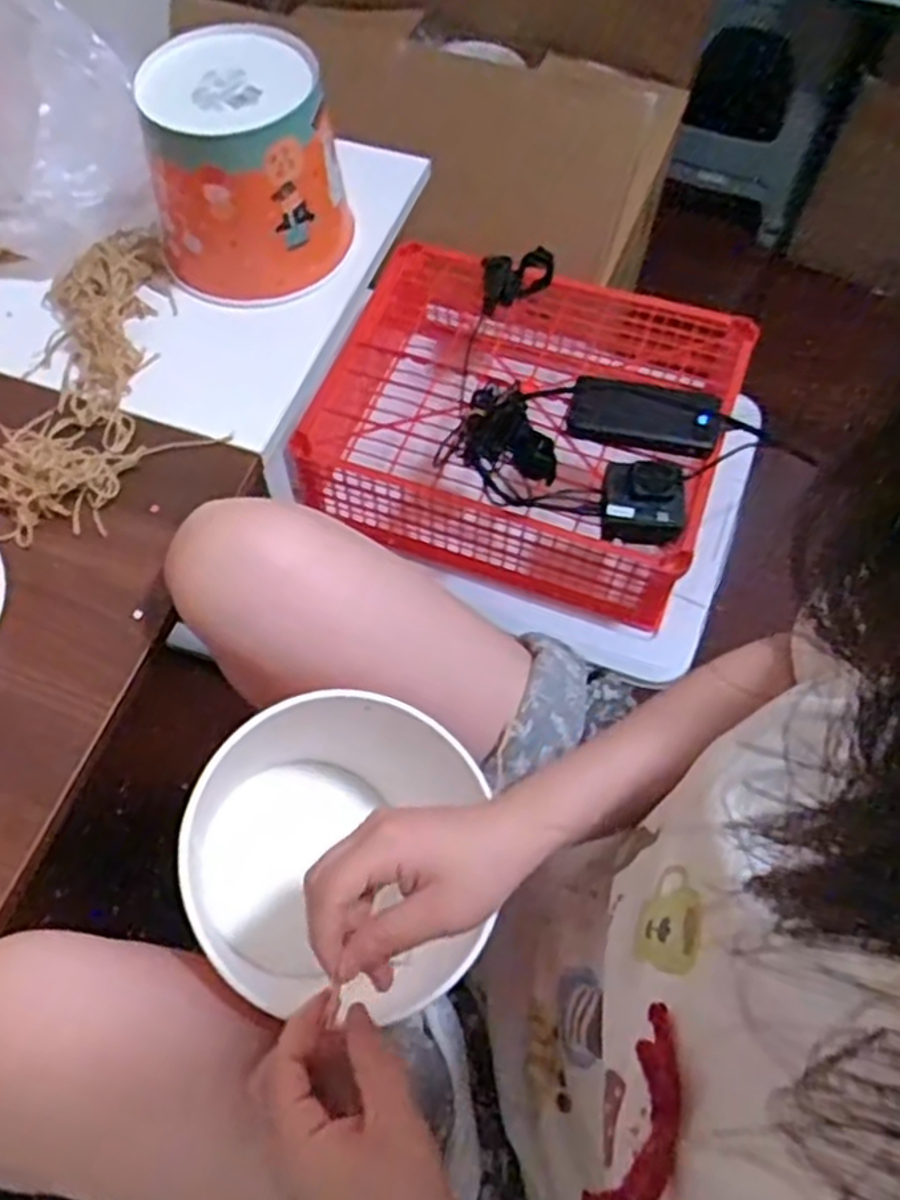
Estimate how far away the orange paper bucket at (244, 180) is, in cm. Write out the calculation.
Endpoints: (216, 26), (273, 301)
Physical span ≈ 21.6 cm
Span in the image = √((273 - 216)² + (301 - 26)²) = 281 px
Focal length ≈ 850 px
Depth = focal length × physical span / span in the image = 850 × 21.6 / 281 = 65.3 cm
